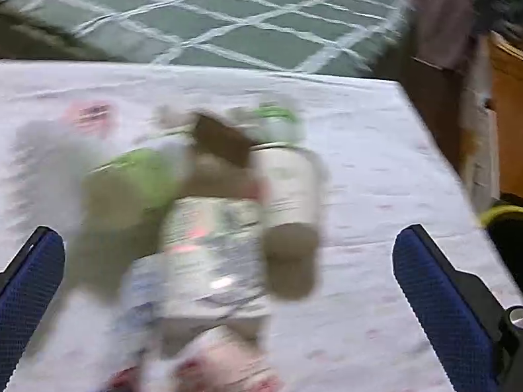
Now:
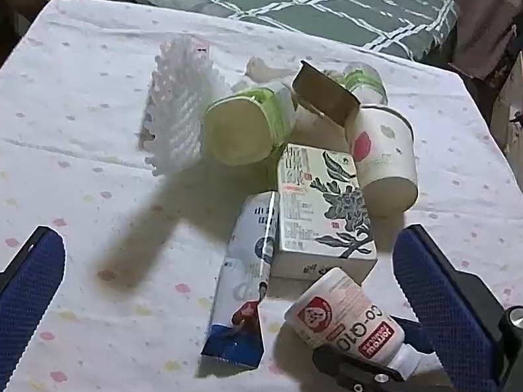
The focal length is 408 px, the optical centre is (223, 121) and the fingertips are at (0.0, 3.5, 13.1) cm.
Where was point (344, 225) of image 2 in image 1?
[231, 282]
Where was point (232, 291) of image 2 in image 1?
[114, 356]
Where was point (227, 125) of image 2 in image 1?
[101, 194]
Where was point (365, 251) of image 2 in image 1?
[253, 308]
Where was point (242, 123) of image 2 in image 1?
[113, 192]
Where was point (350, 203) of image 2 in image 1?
[243, 256]
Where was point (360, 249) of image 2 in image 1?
[248, 306]
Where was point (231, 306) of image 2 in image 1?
[114, 371]
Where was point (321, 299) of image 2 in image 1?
[196, 362]
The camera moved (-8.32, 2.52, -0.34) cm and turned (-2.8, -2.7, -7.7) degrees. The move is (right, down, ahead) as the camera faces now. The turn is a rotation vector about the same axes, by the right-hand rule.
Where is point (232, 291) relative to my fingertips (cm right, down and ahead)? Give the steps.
In image 1: (114, 356)
Lens distortion: too large to triangulate
Depth ~ 22.8 cm
Right of the camera ~ 0.5 cm
Down from the camera ~ 10.1 cm
From the fingertips = (right, down, depth) - fingertips = (0.5, 10.1, 22.8) - (0.0, 3.5, 13.1) = (0.5, 6.6, 9.7) cm
Between the fingers? no
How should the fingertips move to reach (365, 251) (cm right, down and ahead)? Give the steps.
In image 1: (253, 308)
Lens distortion: too large to triangulate
Depth ~ 26.0 cm
Right of the camera ~ 9.8 cm
Down from the camera ~ 9.0 cm
From the fingertips = (right, down, depth) - fingertips = (9.8, 9.0, 26.0) - (0.0, 3.5, 13.1) = (9.8, 5.5, 12.9) cm
Between the fingers? no
